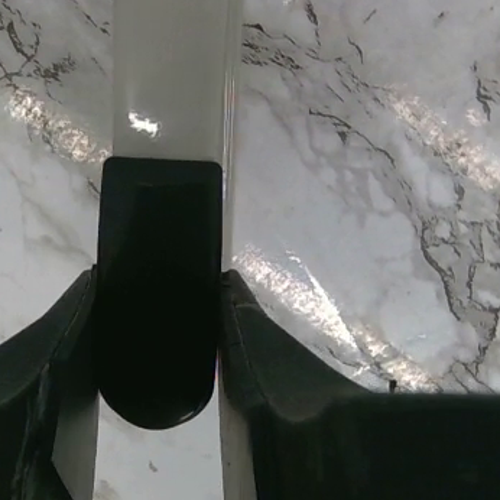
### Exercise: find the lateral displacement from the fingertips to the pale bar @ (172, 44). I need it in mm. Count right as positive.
3

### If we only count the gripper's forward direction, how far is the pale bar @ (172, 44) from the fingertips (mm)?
21

